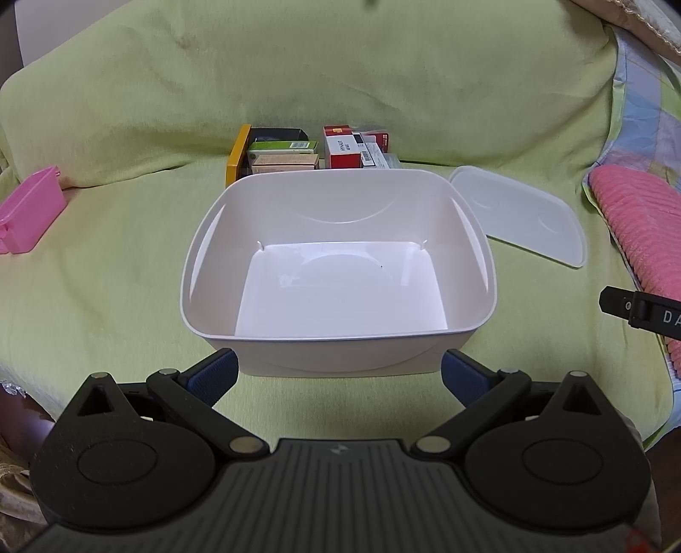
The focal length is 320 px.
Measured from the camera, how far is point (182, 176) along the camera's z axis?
2.133ft

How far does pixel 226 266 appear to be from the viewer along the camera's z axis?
1.233 ft

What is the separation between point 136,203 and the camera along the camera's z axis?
0.592 m

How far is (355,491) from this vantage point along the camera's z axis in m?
0.048

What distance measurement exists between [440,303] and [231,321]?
25.2 cm

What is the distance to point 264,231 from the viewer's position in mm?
443

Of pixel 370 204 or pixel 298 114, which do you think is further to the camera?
pixel 298 114

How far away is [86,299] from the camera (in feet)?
1.352

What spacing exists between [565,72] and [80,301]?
99.6cm

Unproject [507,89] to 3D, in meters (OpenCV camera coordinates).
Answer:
(0.318, -0.365, 0.469)

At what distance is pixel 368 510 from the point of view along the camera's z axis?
43 millimetres

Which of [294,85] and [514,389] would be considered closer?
[514,389]

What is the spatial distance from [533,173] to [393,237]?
0.435 metres

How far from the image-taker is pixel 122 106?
0.559 m

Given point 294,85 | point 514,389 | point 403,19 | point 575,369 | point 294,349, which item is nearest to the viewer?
point 514,389

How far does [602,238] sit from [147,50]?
1.059 metres

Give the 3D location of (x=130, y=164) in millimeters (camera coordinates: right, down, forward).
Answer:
(-568, -309, 674)

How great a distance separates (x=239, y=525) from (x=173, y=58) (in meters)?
0.785

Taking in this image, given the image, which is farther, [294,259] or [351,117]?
[351,117]

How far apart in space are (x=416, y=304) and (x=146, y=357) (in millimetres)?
352

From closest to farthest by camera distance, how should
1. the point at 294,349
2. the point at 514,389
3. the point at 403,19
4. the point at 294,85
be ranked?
the point at 514,389 → the point at 294,349 → the point at 403,19 → the point at 294,85

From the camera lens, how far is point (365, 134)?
56.3 cm

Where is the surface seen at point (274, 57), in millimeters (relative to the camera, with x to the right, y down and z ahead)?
(-128, -424, 488)
